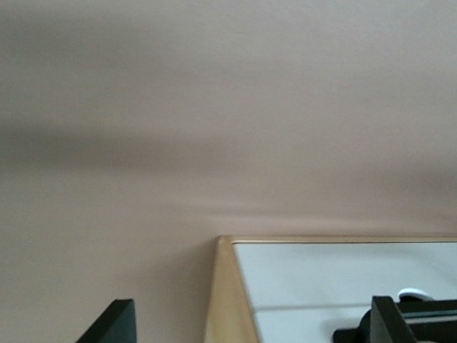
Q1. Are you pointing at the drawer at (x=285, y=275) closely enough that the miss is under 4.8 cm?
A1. no

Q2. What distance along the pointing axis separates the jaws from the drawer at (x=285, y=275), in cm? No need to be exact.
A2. 21

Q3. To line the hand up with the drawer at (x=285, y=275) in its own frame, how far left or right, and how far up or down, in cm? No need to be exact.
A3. right by 1 and down by 7

